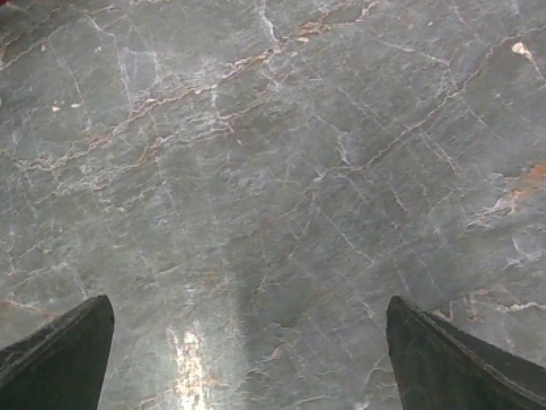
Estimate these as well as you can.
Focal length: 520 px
The camera is separated from pixel (160, 346) by 209 mm.
Between pixel (284, 19) and pixel (345, 326), the object deeper in the scene is pixel (284, 19).
The camera sees pixel (264, 402) at a depth of 196 mm.
Between pixel (327, 158) and pixel (68, 285), the distance is 126 mm.
From where the picture was taken, pixel (68, 285) is about 223 mm away.
The z-distance from the camera to pixel (327, 158) is 211 mm.
